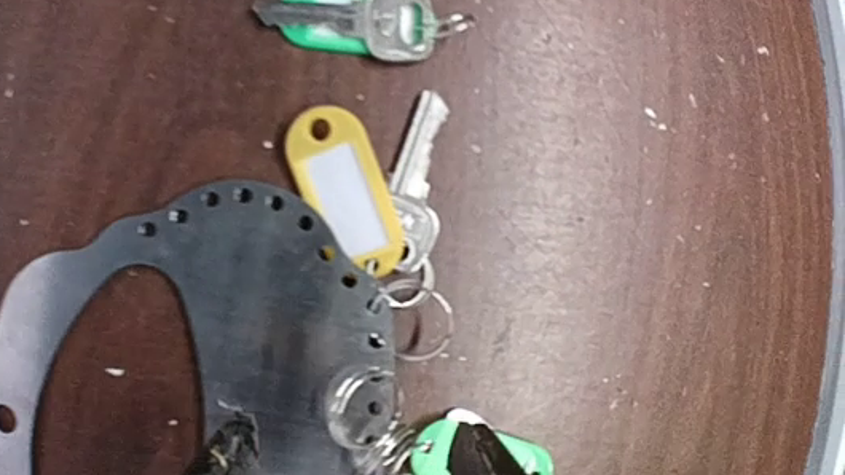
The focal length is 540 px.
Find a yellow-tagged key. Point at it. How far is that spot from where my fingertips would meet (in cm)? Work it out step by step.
Where the fingertips would meet: pixel (355, 446), depth ≈ 9.3 cm
Yellow-tagged key: pixel (329, 152), depth ≈ 14.5 cm
Forward = object depth − fingertip depth = 14.5 − 9.3 = 5.2 cm
Right of the fingertips ≈ -0.7 cm
Down from the fingertips ≈ -5.8 cm
Straight-line distance = √(forward² + right² + down²) = √(5.2² + (-0.7)² + (-5.8)²) = 7.8 cm
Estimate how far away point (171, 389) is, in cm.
13.5
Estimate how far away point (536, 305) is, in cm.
15.2
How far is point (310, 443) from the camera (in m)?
0.136
